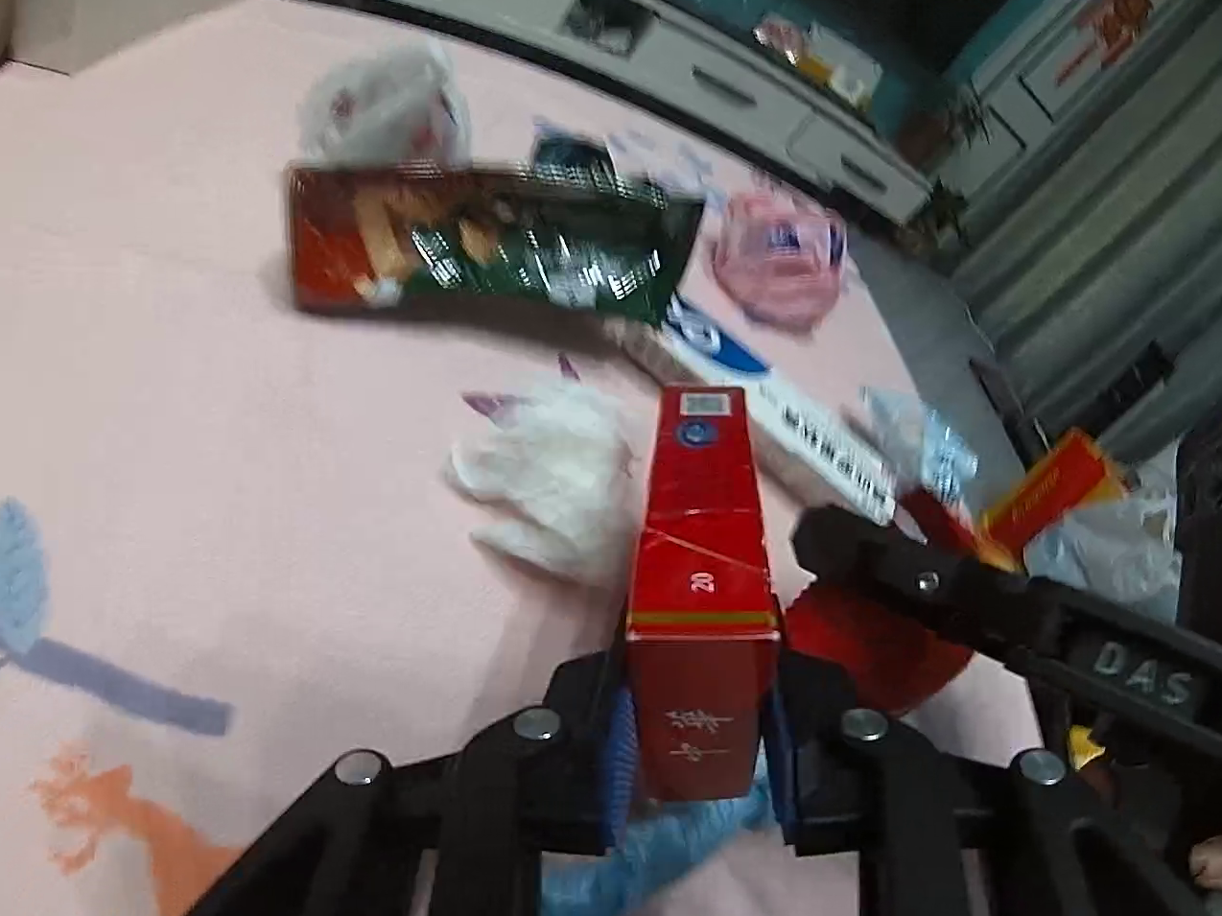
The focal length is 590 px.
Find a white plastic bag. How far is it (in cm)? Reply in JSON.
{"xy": [395, 106], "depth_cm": 15.0}
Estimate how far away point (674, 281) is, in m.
0.220
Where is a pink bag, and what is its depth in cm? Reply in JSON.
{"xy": [779, 254], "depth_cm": 30.4}
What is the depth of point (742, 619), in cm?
9.2
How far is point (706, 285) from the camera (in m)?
0.315
